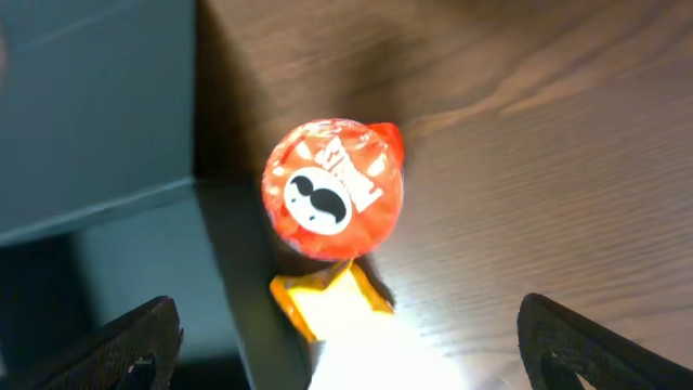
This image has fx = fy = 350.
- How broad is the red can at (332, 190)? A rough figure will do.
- about 3 inches
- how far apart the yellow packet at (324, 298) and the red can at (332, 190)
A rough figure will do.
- about 5 inches
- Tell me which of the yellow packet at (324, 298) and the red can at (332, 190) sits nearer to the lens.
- the red can
